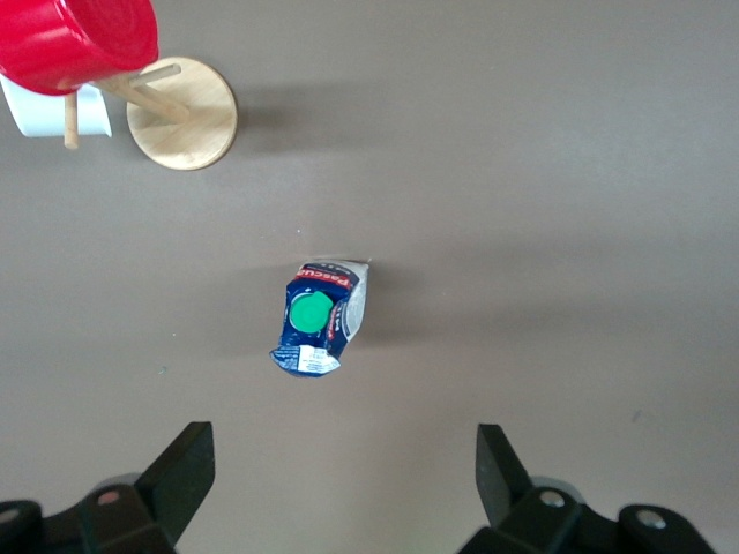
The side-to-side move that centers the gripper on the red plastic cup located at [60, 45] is 0.157 meters to the left.
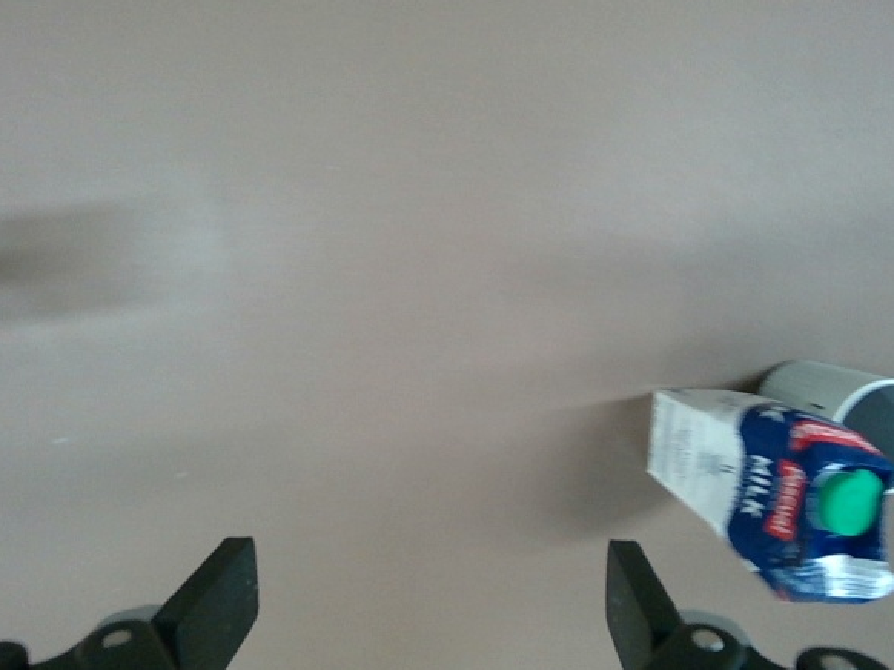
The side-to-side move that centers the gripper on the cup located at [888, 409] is 0.325 meters to the right.
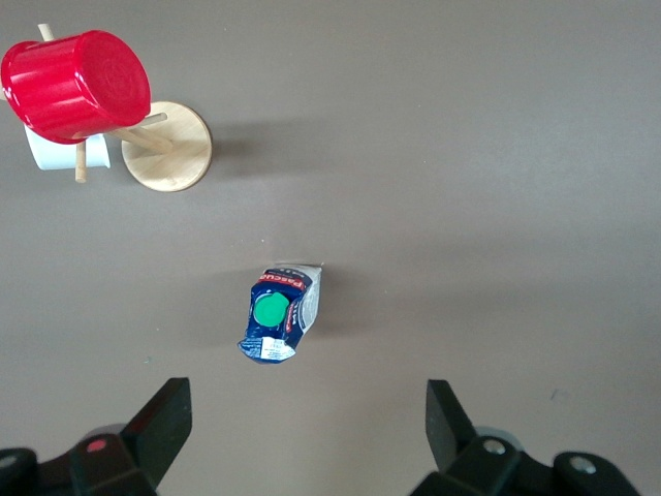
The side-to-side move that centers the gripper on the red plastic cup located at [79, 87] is 0.164 meters to the left.
